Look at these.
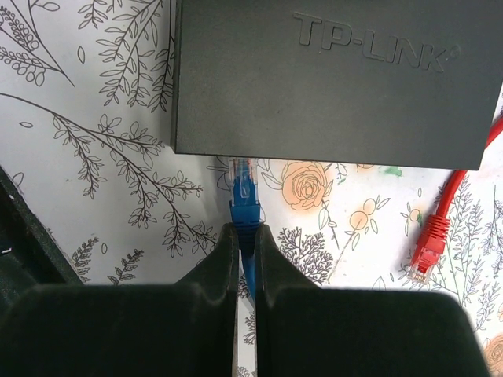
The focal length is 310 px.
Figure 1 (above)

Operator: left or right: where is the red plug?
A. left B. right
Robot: B.
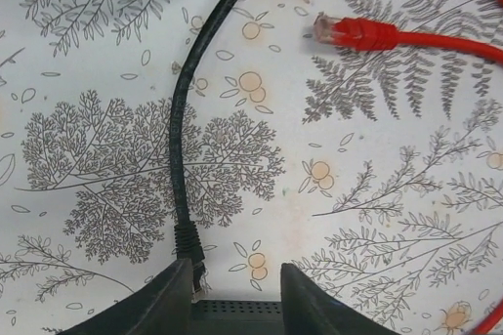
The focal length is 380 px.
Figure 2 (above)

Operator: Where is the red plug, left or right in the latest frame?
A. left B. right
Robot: B.
